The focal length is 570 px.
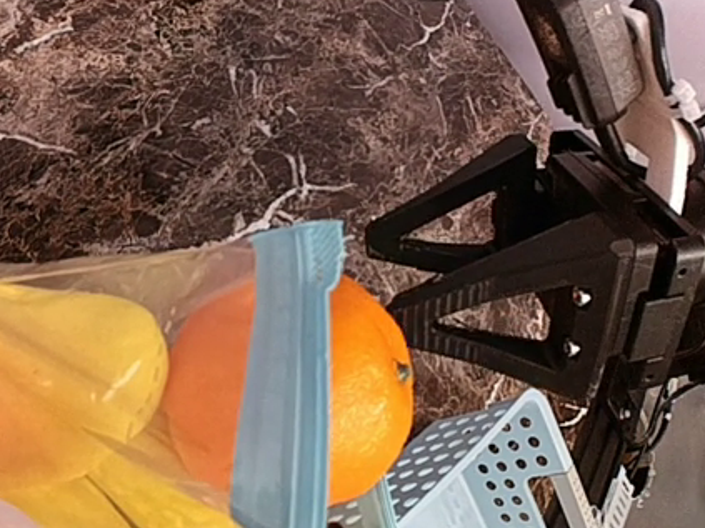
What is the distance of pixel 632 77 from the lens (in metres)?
0.16

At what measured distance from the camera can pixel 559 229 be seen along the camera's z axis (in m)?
0.17

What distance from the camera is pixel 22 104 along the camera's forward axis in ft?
0.88

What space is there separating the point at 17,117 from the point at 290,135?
0.18m

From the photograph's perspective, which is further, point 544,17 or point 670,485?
point 670,485

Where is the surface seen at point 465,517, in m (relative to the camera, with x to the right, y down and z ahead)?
(0.082, 0.178, 0.372)

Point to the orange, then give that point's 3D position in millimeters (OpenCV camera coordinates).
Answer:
(364, 383), at (3, 30, 143)

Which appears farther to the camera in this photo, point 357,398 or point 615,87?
point 615,87

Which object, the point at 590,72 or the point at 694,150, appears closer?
the point at 590,72

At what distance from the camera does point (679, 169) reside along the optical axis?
179 millimetres

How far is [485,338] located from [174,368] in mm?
102

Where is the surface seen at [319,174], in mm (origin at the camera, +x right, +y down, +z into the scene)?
(-23, -62, 388)

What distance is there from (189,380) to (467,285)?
88 millimetres

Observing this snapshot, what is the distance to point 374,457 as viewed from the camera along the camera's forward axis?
0.478 ft

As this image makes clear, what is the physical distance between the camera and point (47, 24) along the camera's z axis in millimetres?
289

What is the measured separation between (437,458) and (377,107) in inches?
10.91

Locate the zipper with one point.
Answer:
[285, 408]

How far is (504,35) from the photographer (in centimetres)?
69.2

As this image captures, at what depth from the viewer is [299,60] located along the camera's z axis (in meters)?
0.41
